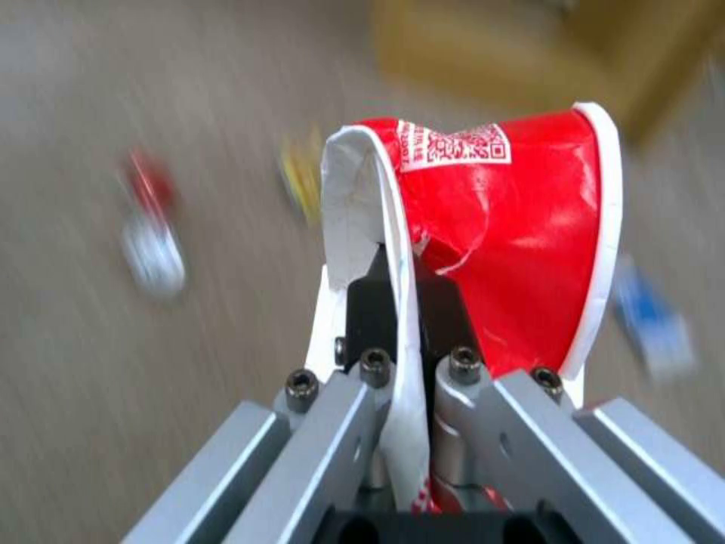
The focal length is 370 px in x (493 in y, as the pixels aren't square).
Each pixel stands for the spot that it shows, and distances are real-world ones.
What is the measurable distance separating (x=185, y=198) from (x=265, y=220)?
0.339 feet

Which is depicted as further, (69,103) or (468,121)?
(468,121)

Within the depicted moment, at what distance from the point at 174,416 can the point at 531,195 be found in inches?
13.22

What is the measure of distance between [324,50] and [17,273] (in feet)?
1.903

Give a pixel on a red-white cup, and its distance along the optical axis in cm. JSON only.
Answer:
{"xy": [521, 227], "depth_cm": 15.1}

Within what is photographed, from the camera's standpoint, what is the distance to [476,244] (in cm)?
15.2

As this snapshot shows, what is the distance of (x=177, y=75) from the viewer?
0.591m

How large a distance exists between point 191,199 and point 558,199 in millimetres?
448

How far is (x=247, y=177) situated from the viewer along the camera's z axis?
0.517 metres

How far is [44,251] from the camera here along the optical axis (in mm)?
389

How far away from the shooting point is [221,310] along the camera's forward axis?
0.406 metres

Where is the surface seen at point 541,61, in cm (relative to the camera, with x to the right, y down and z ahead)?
(38.0, -33.5, 77.5)

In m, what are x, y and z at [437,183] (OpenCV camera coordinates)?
(0.032, -0.028, 0.157)

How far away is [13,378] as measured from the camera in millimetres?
324

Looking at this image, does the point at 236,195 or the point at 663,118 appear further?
the point at 663,118

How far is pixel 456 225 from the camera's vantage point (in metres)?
0.153

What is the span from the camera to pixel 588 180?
14.9 centimetres

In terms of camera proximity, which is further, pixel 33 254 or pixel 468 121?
pixel 468 121
